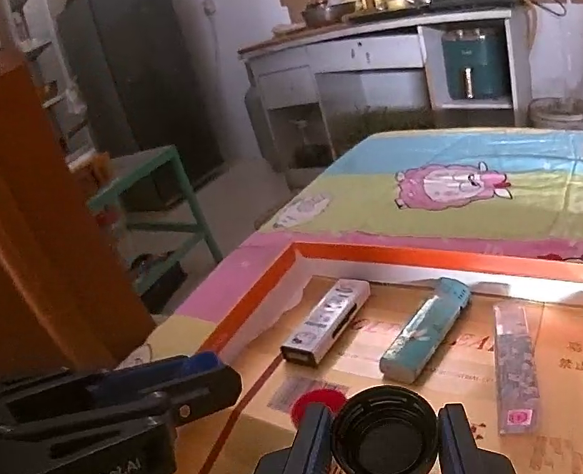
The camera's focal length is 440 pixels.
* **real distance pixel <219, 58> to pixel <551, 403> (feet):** 9.5
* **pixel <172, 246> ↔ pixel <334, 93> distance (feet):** 3.2
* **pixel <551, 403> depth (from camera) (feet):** 0.6
